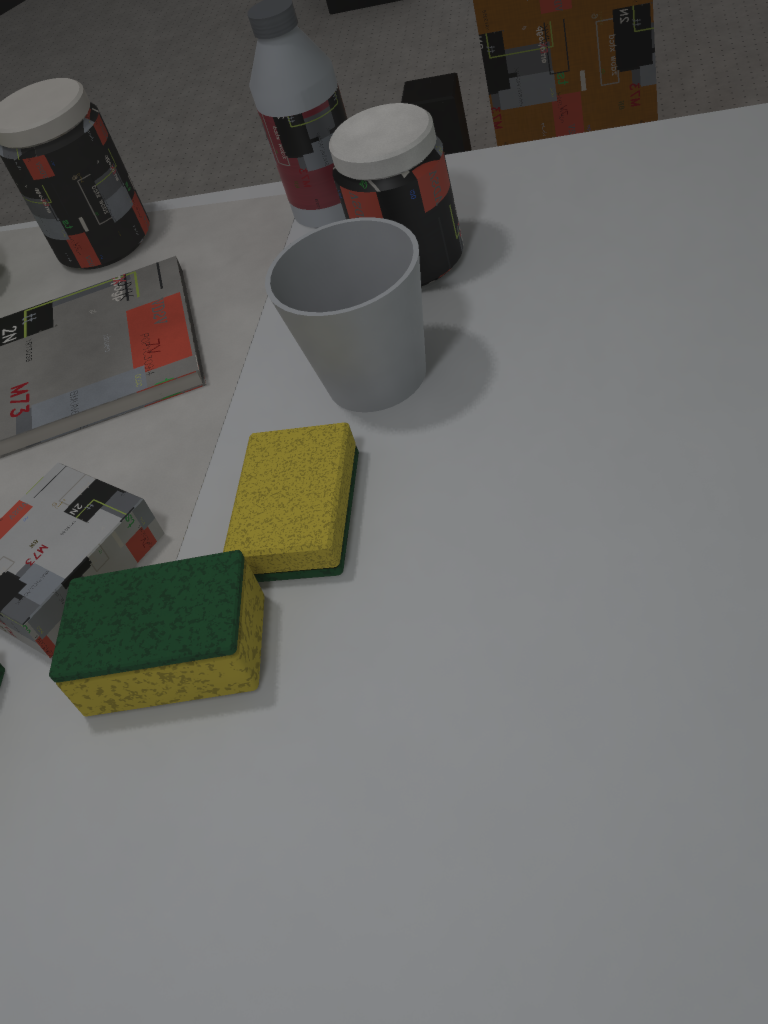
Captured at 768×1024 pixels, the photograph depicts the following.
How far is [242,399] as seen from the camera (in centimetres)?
64.4

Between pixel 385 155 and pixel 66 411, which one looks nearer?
pixel 385 155

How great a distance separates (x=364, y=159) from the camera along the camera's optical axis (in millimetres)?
609

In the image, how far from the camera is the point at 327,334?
553 mm

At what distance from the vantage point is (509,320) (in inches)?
24.94

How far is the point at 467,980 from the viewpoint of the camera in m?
0.387

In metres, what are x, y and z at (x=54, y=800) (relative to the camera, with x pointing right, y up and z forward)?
(-0.153, -0.134, 0.483)

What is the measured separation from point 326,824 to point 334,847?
0.037ft

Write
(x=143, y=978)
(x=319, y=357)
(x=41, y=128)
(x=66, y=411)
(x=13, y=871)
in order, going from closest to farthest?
(x=143, y=978) < (x=13, y=871) < (x=319, y=357) < (x=66, y=411) < (x=41, y=128)

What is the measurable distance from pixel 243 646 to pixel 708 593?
21.5cm

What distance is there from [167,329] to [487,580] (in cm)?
30.7

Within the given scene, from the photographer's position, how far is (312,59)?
0.676 metres

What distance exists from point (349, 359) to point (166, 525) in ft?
0.456

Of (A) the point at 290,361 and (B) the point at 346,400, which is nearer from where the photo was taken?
(B) the point at 346,400

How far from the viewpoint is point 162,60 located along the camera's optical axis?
3.372 m

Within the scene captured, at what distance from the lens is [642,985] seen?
1.221ft

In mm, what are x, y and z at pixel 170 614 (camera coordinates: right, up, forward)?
(-101, -48, 490)

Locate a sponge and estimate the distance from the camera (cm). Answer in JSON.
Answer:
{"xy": [160, 634], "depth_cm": 48.3}
